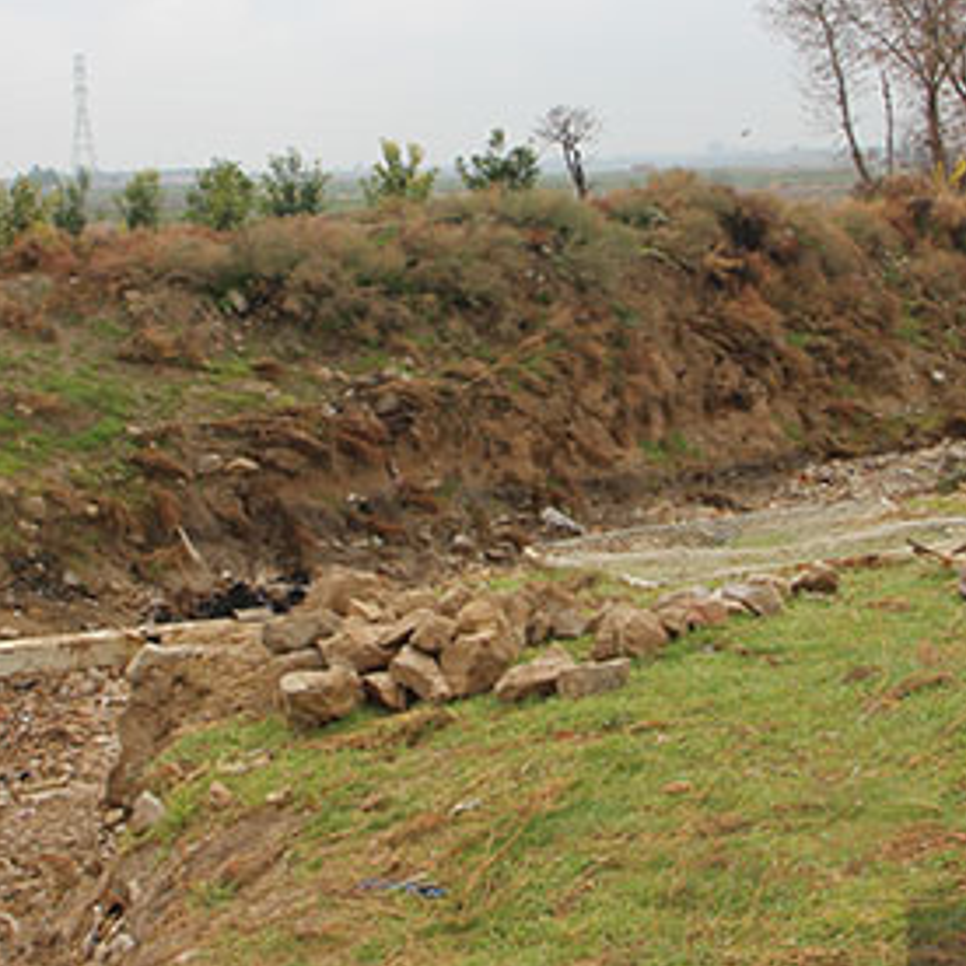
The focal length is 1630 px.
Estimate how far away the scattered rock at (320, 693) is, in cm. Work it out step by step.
Opposite edges: (277, 696), (365, 696)
True size ≈ 39.0 cm
Size in the image = 365 - 277 = 88 px
Depth = focal length · true size / size in the image = 1630 · 39.0 / 88 = 722.4 cm
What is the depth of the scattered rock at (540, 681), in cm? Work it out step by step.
Opposite edges: (492, 693), (577, 667)
True size ≈ 38.3 cm
Size in the image = √((577 - 492)² + (693 - 667)²) = 89 px
Depth = focal length · true size / size in the image = 1630 · 38.3 / 89 = 701.4 cm
